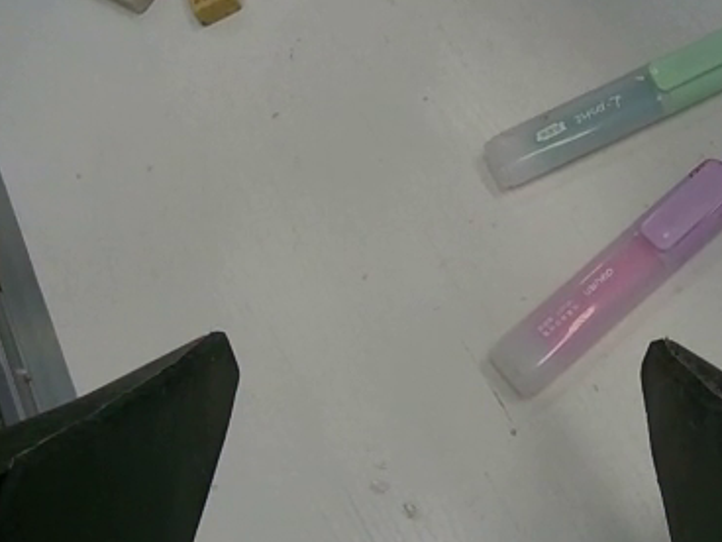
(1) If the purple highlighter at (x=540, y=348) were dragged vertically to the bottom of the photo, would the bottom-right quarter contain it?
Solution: yes
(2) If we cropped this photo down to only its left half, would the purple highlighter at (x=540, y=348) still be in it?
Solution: no
